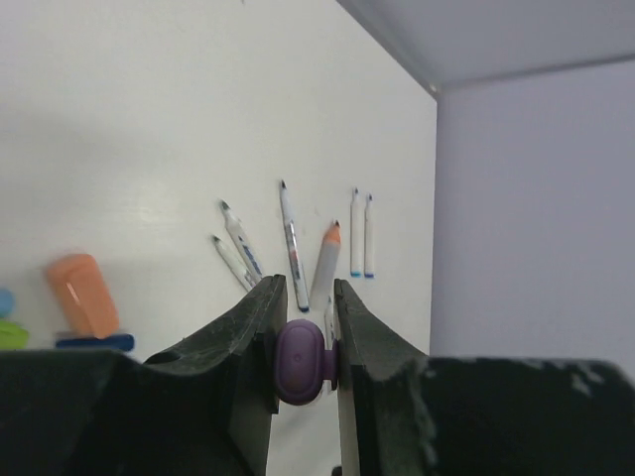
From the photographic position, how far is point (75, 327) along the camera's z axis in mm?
205

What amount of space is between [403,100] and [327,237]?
1.048 feet

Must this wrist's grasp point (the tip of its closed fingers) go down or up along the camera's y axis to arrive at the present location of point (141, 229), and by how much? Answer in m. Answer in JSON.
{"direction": "up", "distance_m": 0.024}

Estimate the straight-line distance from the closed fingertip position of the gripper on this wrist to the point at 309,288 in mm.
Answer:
264

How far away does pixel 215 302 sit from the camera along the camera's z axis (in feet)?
0.984

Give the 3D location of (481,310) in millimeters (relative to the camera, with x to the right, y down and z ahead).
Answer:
(330, 143, 798)

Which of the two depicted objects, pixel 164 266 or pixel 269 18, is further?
pixel 269 18

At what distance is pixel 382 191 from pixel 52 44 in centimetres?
43.4

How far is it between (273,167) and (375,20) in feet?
1.022

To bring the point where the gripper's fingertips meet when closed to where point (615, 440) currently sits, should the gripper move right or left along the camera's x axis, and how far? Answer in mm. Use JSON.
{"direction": "right", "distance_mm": 27}

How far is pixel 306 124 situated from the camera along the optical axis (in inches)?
15.47

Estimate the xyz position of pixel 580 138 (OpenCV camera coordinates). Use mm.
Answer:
(468, -187, 694)

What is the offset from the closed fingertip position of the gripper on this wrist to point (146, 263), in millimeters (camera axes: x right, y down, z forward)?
(-108, -2, 99)

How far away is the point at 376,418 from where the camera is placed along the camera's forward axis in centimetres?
5.3

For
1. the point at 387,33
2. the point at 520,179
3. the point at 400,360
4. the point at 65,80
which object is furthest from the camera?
the point at 520,179

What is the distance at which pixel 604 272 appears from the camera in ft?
2.228

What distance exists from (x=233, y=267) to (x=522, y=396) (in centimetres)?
29.1

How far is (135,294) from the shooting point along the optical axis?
242 millimetres

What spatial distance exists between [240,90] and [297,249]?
0.150 metres

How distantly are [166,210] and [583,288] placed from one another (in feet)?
2.408

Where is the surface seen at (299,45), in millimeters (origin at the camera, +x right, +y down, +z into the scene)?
(-22, -193, 378)

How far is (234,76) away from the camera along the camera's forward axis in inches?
12.06

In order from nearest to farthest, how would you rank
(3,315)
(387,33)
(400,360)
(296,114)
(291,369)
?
1. (400,360)
2. (291,369)
3. (3,315)
4. (296,114)
5. (387,33)

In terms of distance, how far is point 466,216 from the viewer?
0.809m

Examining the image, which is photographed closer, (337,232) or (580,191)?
(337,232)

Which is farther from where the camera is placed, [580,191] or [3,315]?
[580,191]

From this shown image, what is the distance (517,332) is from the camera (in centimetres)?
76.1
